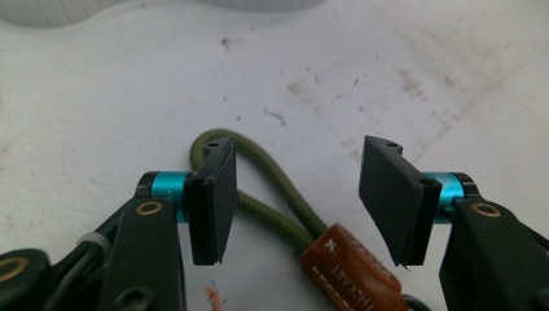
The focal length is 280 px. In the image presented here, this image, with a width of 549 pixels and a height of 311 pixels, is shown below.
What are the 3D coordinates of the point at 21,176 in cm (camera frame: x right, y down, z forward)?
(-10.1, 0.8, 11.1)

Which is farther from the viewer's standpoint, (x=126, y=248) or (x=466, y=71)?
(x=466, y=71)

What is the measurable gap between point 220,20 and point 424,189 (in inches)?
6.37

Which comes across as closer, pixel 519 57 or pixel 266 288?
pixel 266 288

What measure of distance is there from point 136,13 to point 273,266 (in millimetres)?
166

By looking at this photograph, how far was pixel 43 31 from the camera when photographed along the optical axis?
0.494 ft

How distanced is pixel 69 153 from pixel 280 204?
93 mm

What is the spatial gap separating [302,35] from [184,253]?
0.496ft

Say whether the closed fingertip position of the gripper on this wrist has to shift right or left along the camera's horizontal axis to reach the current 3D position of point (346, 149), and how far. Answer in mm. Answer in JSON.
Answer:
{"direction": "right", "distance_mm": 27}

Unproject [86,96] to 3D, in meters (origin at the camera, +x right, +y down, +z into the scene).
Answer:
(-0.091, -0.029, 0.135)

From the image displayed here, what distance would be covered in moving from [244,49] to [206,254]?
13.0 centimetres

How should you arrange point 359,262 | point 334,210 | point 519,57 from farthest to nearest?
point 519,57
point 334,210
point 359,262

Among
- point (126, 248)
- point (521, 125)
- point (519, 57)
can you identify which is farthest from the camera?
point (519, 57)

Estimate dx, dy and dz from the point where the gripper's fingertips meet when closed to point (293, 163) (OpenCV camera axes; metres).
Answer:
(-0.001, -0.004, 0.021)

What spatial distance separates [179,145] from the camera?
5.11 inches

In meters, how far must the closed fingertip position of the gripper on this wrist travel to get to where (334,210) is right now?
0.03

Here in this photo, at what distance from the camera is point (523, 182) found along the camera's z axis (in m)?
0.15

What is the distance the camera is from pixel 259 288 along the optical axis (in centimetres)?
10.5

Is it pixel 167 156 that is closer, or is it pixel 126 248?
pixel 126 248

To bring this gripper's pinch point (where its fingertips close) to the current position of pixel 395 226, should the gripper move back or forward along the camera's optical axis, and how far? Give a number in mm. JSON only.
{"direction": "back", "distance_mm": 31}

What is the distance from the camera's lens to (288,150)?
13.8cm

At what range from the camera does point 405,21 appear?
214 millimetres

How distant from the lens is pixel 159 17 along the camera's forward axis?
0.17 metres

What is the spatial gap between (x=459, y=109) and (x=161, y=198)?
180 millimetres

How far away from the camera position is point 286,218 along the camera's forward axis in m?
0.12

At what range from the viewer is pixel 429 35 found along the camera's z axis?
0.685 feet

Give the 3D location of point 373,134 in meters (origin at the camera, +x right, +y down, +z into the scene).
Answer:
(0.053, -0.012, 0.152)
